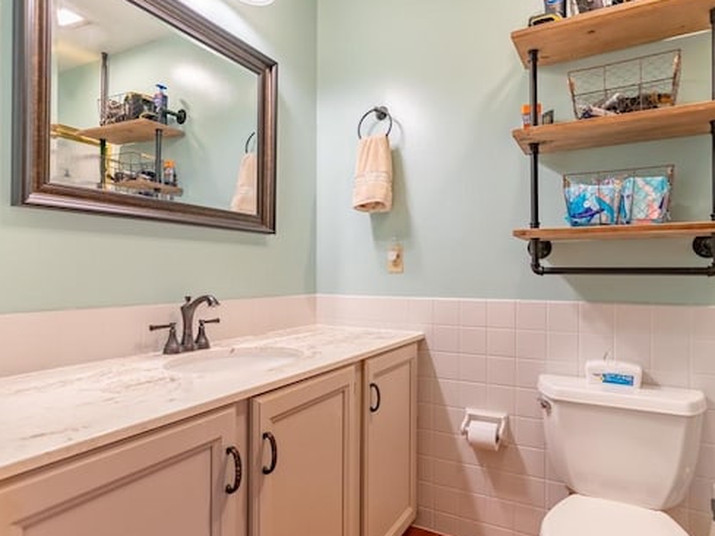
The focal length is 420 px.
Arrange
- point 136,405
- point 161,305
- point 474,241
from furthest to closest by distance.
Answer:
point 474,241 → point 161,305 → point 136,405

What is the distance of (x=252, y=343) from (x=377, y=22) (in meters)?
1.58

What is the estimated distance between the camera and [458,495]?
1.73 metres

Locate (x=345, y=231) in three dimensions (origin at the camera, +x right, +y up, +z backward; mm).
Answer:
(-49, 178, -2070)

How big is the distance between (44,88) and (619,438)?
74.8 inches

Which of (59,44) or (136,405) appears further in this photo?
(59,44)

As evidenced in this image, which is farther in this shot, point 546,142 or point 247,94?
point 247,94

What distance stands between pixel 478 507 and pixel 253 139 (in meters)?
1.79

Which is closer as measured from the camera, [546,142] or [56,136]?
[56,136]

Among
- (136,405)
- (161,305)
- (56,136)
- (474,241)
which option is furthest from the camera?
(474,241)

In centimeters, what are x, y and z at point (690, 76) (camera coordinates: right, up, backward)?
(115, 66, -137)

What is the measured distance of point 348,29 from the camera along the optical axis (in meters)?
2.09

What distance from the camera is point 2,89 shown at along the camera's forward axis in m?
1.10

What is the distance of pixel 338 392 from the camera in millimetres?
1290

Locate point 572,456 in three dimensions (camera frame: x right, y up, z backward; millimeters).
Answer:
(708, -619, -1321)

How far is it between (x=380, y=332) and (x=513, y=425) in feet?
2.19

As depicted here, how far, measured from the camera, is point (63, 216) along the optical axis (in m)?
1.21

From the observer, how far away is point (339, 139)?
2094 millimetres

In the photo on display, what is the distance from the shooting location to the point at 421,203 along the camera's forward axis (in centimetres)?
188

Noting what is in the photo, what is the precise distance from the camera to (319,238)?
215cm

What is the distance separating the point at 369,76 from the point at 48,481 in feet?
6.26

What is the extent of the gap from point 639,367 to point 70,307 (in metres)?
1.77

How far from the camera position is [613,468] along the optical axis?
4.11ft
